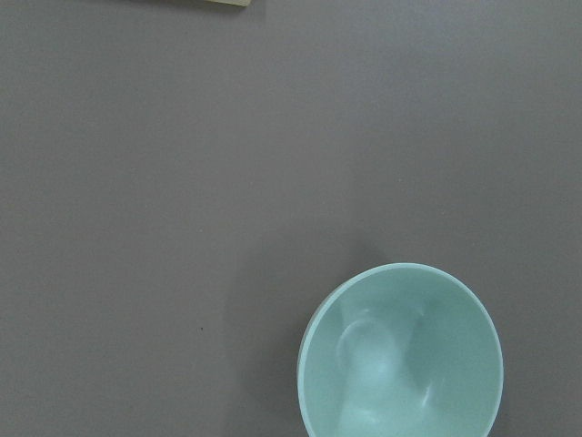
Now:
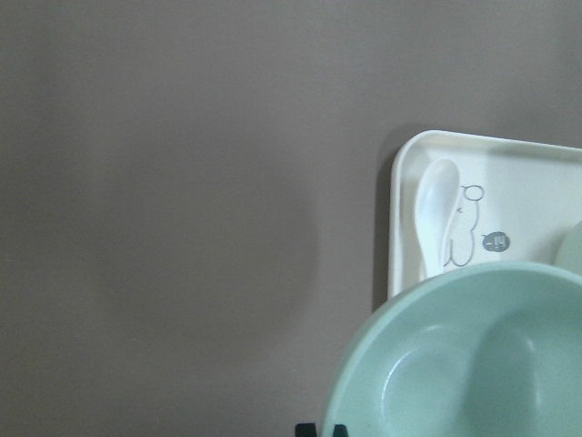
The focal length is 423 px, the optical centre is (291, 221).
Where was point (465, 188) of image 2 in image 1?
out of view
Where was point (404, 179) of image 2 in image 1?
out of view
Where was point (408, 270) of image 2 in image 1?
out of view
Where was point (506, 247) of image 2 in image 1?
out of view
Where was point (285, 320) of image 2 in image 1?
out of view
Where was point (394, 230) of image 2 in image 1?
out of view
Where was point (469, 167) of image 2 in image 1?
out of view
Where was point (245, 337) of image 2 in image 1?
out of view
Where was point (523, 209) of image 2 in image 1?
out of view
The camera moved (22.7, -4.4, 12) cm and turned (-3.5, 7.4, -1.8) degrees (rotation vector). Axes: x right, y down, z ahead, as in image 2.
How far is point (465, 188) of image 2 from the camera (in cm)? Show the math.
Match in image 1: out of view, so can't triangulate
Estimated depth ≈ 32.8 cm
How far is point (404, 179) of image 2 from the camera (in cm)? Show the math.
Match in image 1: out of view, so can't triangulate
Estimated depth ≈ 30.4 cm
